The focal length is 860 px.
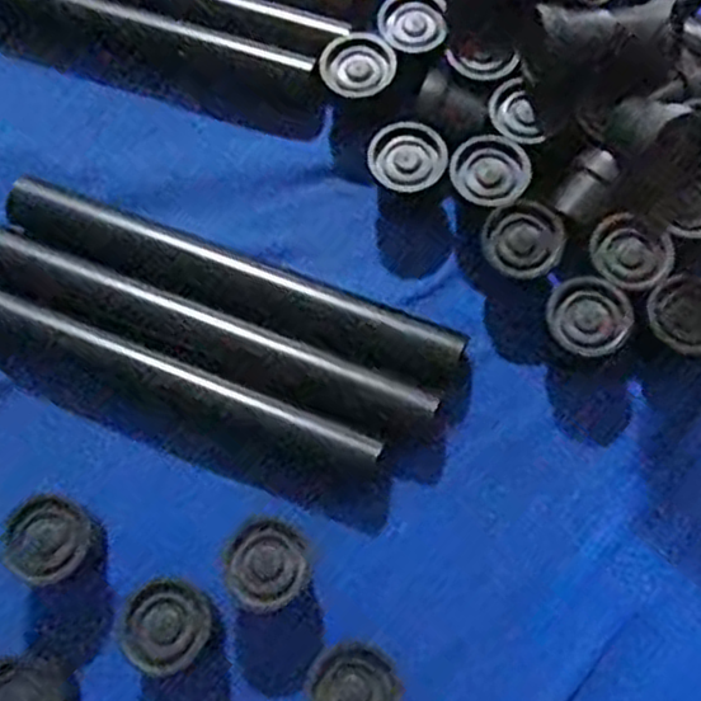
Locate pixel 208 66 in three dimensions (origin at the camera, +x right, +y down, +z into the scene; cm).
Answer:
(-7.1, -14.3, 43.4)

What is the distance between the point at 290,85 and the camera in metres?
0.43

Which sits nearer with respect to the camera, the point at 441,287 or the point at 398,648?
the point at 398,648

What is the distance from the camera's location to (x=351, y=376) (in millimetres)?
373

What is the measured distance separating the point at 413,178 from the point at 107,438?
0.594 ft

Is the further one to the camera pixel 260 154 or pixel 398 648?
pixel 260 154

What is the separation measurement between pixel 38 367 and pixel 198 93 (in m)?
0.16

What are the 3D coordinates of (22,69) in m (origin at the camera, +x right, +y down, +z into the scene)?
(-0.168, -0.144, 0.443)

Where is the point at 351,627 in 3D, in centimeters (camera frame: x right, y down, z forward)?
(0.0, 11.5, 36.3)

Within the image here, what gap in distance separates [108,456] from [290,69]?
0.669 ft

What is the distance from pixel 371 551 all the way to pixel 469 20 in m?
0.25

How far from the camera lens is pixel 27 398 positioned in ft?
1.31

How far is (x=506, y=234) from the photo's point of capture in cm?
37.4

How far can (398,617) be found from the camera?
367mm

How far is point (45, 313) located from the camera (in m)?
0.39

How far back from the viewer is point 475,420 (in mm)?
385

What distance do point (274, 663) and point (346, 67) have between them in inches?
10.53

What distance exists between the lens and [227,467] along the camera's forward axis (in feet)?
1.24

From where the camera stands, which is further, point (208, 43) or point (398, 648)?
point (208, 43)

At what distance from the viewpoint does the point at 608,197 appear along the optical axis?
381 mm

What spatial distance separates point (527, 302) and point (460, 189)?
61 millimetres
